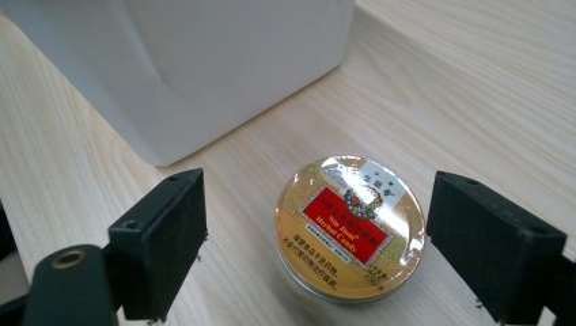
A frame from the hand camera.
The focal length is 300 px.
nearest pick (the point at (356, 63), the tin at (349, 227)): the tin at (349, 227)
measured distance the tin at (349, 227) to the point at (356, 63): 14.1 cm
depth reading for the point at (216, 84): 15.2 cm
